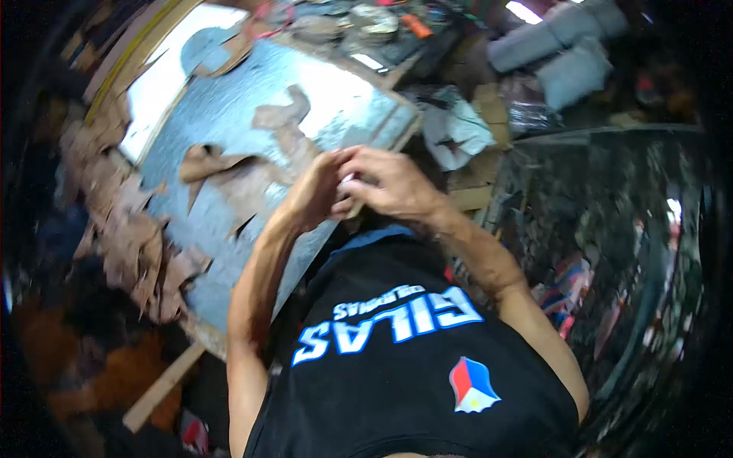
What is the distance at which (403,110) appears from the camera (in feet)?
1.639

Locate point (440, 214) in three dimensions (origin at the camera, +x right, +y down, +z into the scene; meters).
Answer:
(0.102, -0.019, 0.285)

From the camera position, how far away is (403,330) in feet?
0.795

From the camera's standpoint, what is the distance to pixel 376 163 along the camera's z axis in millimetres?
280

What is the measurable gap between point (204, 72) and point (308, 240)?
0.616m

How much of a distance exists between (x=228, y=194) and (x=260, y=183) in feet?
0.308

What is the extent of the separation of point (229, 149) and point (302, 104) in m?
0.216

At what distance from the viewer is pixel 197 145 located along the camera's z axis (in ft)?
1.413

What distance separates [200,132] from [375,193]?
0.562 metres

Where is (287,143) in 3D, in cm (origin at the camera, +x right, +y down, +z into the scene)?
(-16.4, -19.5, 49.0)

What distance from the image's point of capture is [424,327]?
0.233 m

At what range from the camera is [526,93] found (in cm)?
133.6

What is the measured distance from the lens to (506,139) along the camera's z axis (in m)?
1.311

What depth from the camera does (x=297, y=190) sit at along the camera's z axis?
278 mm

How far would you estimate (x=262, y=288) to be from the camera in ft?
1.022

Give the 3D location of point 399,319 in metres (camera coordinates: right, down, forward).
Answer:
(0.047, 0.107, 0.264)

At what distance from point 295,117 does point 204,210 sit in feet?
1.077

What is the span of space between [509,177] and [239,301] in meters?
1.693
